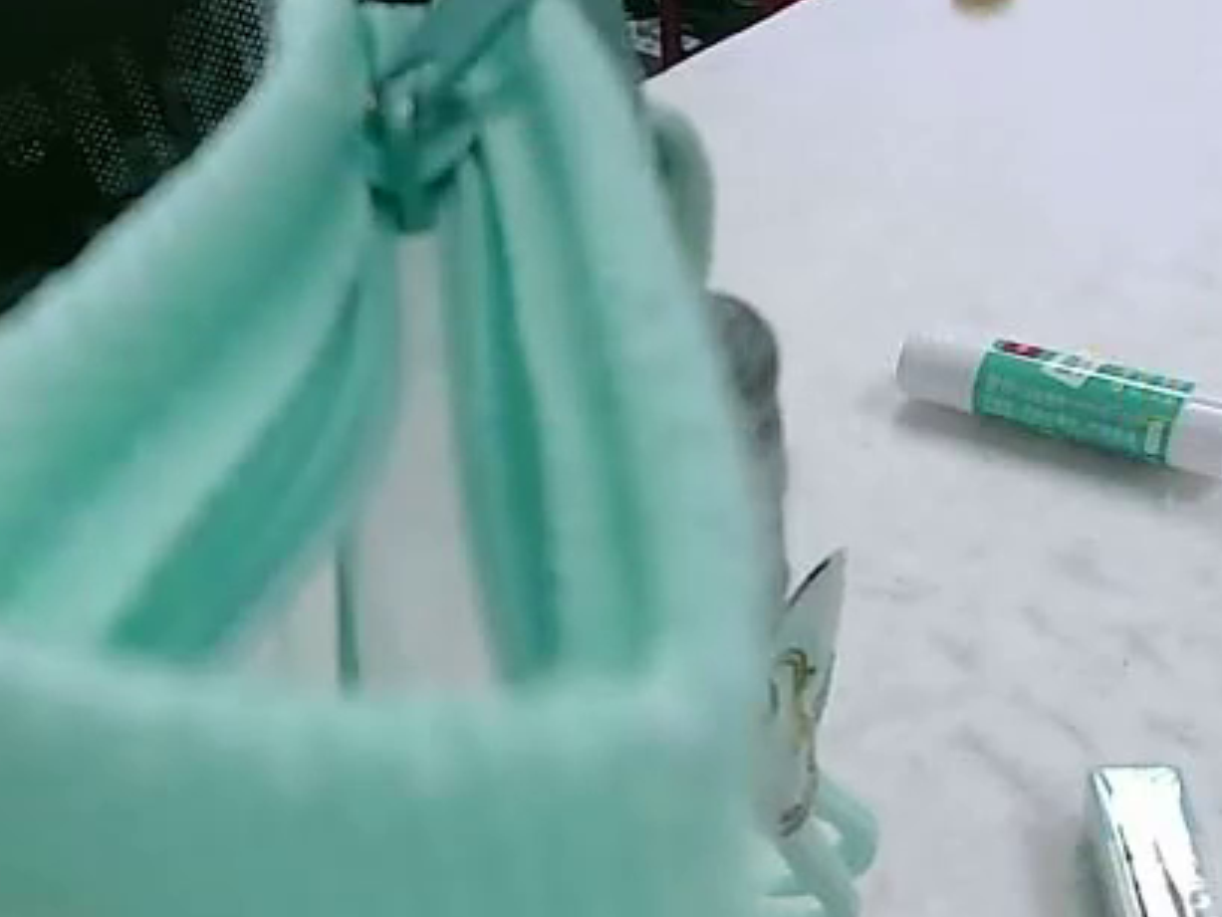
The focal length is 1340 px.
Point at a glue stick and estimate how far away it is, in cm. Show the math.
Location: (1074, 398)
Edge pixels: (1063, 440), (1084, 356)
Size in pixels = √((1084 - 1063)² + (440 - 356)²) = 87 px
Actual size ≈ 1.9 cm
Depth = focal length × actual size / size in pixels = 1340 × 1.9 / 87 = 29.3 cm
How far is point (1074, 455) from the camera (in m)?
0.324
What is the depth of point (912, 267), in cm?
39.2
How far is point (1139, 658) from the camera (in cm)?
28.2
